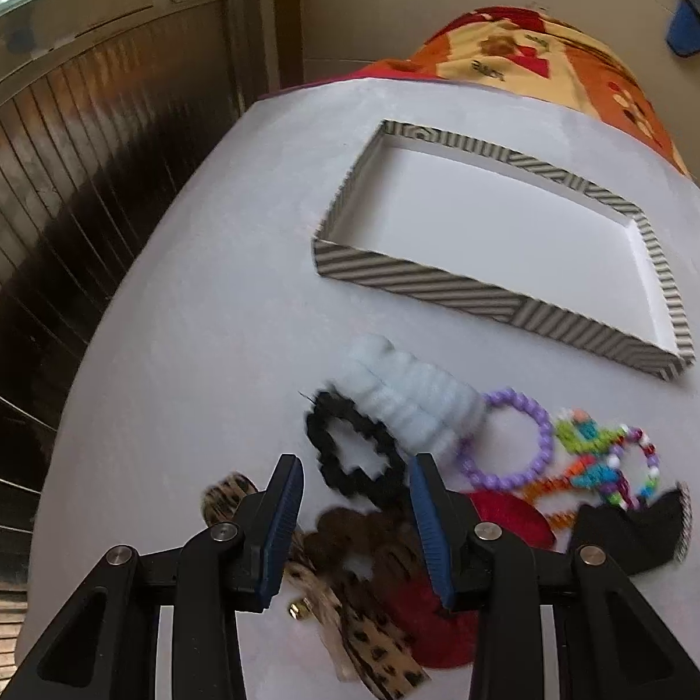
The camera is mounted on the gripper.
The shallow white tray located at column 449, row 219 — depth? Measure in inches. I'd estimate 11.6 inches.
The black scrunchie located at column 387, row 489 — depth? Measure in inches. I'd estimate 6.5 inches.
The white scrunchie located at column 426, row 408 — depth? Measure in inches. I'd estimate 7.0 inches.
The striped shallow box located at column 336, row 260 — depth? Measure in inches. I'd estimate 9.5 inches.
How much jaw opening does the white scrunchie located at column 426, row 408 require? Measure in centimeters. That'd be about 4.1 centimeters.
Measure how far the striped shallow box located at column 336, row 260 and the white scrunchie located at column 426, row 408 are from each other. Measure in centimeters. approx 12.5 centimeters
